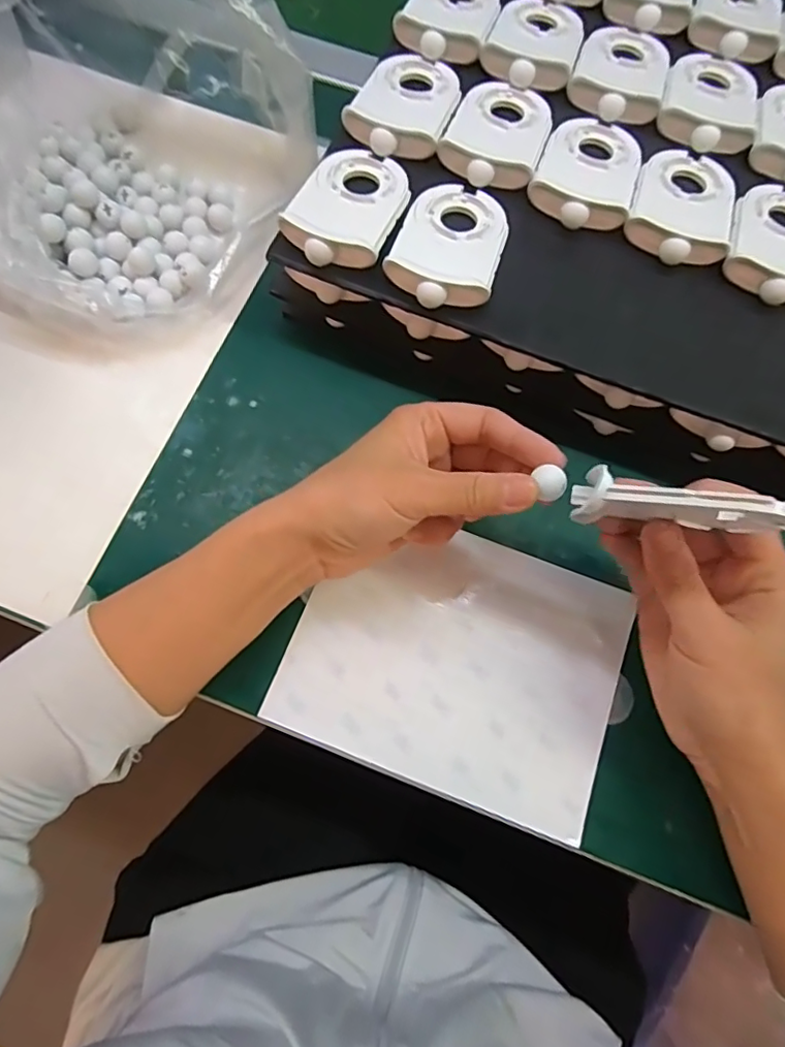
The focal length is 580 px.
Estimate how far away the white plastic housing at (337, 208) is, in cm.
32.9
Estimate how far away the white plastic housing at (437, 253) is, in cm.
32.2
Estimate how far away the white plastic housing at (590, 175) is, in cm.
34.4
